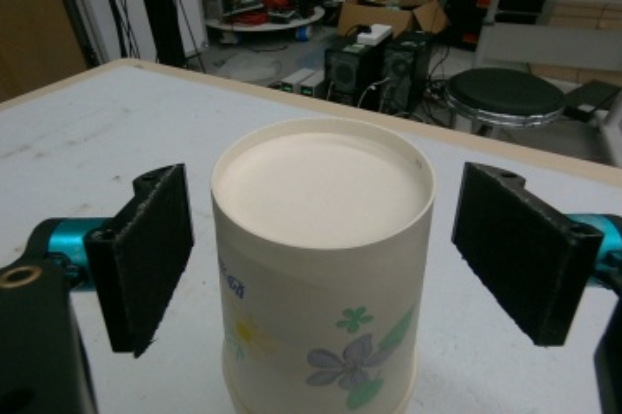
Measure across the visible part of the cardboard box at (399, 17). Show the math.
True size ~ 72.6 cm
Opposite edges: (339, 19), (444, 17)
Size in pixels = sqrt((444 - 339)**2 + (19 - 17)**2) = 105 px
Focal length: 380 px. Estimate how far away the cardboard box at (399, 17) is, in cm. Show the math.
Distance = focal length * true size / size in pixels = 380 * 72.6 / 105 = 262.7 cm
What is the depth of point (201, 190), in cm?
39.3
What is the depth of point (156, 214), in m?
0.087
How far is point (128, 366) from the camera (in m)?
0.248
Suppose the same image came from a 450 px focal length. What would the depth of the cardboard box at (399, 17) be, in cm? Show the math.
Distance = focal length * true size / size in pixels = 450 * 72.6 / 105 = 311.1 cm
